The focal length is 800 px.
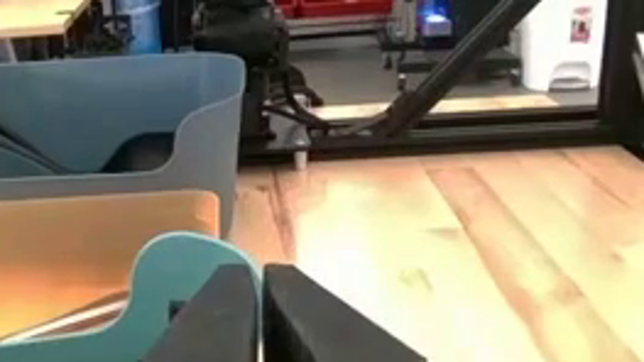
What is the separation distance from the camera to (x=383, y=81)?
3.78m

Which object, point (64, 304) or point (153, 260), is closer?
point (153, 260)

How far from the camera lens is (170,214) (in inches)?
20.60

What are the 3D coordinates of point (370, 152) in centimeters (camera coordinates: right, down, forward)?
(4.3, -2.7, 77.6)

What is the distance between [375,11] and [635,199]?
336.6cm

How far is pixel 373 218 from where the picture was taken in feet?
2.11

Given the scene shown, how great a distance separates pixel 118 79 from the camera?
0.66 m

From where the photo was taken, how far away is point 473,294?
0.54m

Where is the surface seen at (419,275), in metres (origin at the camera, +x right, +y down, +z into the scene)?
(0.064, 0.064, 0.559)

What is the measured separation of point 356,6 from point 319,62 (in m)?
0.33

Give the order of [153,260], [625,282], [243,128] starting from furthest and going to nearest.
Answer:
[243,128] → [625,282] → [153,260]

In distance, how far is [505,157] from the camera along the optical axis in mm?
764

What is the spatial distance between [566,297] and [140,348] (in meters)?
0.30

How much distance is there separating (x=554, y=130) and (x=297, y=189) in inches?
10.26

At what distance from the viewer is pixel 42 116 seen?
0.66 meters

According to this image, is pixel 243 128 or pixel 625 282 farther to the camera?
pixel 243 128

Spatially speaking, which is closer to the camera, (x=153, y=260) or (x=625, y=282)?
(x=153, y=260)

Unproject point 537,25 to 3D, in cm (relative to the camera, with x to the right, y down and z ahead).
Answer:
(92.3, -68.5, 366.8)

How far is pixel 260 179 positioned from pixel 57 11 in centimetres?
161.6

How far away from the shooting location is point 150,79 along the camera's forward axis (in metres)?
0.66

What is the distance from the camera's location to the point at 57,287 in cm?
53.4

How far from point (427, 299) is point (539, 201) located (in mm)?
190

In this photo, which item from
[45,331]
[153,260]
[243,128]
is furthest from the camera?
[243,128]
